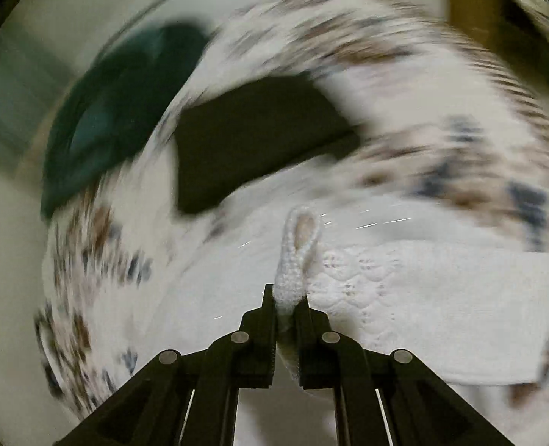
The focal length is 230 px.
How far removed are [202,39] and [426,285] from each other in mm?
861

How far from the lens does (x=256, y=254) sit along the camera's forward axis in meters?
0.233

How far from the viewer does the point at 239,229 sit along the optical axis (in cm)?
25.1

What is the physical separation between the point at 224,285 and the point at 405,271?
0.175m

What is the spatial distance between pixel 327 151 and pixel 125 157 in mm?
492

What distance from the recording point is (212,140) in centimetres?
27.9

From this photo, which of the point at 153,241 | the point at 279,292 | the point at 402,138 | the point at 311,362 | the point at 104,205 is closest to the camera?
the point at 311,362

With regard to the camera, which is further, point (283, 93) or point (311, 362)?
point (283, 93)

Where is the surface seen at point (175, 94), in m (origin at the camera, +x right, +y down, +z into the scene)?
(-0.262, -0.339, 0.506)

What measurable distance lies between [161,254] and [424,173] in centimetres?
33.4

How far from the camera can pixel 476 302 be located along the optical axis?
12.5 cm

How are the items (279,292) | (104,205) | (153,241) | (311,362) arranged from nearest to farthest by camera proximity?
(311,362), (279,292), (153,241), (104,205)

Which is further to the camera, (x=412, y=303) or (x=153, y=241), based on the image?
(x=153, y=241)

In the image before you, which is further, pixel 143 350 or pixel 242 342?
pixel 143 350

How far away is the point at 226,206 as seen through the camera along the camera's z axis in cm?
27.2

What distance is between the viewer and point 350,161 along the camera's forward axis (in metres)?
0.225

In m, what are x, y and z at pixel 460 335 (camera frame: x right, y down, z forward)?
(0.145, 0.087, 0.122)

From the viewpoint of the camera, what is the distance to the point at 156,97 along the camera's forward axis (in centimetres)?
45.1

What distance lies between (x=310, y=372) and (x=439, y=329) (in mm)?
136

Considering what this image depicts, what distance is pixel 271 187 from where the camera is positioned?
245mm

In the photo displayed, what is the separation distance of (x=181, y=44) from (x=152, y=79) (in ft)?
0.702

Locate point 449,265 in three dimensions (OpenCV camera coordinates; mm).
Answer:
(139, 33, 144)

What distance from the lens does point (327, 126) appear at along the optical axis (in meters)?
0.212
